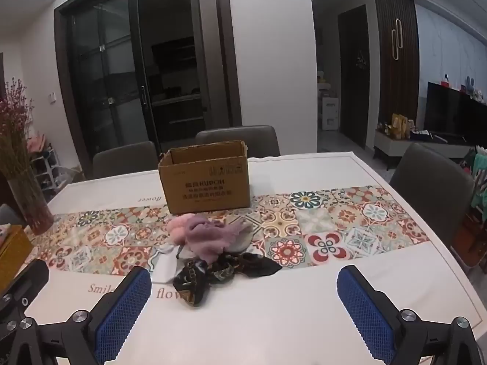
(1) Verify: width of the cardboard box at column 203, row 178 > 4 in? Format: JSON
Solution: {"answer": true}
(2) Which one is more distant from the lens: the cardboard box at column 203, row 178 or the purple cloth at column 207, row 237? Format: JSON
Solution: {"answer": "cardboard box"}
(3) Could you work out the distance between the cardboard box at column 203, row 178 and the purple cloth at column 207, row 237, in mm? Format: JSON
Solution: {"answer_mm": 178}
